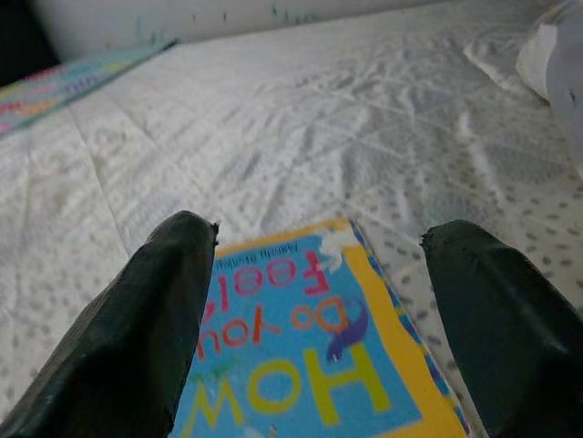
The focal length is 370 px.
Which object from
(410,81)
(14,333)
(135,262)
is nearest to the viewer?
(135,262)

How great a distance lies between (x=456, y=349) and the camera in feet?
0.288

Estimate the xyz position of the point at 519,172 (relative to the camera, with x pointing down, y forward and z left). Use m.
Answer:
(-0.041, 0.361, -0.221)

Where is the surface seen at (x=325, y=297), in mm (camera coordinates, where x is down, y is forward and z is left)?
(59, 262, -23)

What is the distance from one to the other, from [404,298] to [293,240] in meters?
0.105

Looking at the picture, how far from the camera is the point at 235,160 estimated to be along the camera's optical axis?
18.94 inches

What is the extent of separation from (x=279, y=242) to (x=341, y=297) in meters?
0.083

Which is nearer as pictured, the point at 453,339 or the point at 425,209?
the point at 453,339

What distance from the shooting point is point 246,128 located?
565 millimetres

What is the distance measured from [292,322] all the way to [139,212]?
0.815 feet

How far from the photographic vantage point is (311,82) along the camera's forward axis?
2.305 ft

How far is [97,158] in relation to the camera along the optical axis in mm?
579

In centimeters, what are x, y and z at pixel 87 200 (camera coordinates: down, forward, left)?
(-1.9, 46.3, 25.8)

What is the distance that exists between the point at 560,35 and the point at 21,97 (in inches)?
50.62

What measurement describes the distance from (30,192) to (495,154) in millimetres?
601

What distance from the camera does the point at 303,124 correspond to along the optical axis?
541mm

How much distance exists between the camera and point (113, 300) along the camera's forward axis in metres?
0.062

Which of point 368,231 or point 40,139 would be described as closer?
point 368,231

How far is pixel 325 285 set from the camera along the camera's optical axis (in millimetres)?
272

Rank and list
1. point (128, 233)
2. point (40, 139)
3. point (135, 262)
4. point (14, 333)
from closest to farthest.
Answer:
point (135, 262)
point (14, 333)
point (128, 233)
point (40, 139)

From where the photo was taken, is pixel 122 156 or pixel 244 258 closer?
pixel 244 258

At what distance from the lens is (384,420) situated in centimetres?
19.0

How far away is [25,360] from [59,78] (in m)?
1.226
